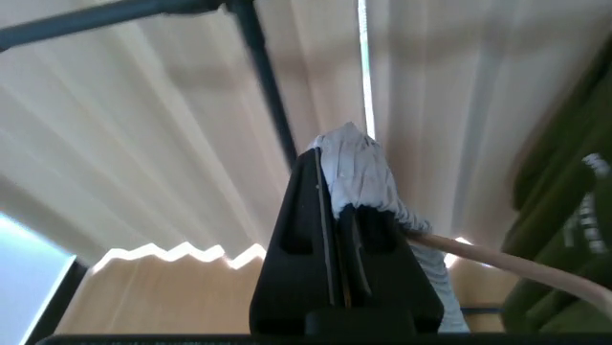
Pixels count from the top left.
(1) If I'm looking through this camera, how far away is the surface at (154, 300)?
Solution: 1.313 metres
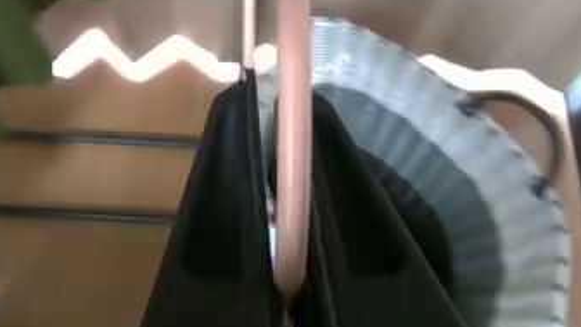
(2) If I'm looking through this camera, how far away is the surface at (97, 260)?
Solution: 1.017 metres
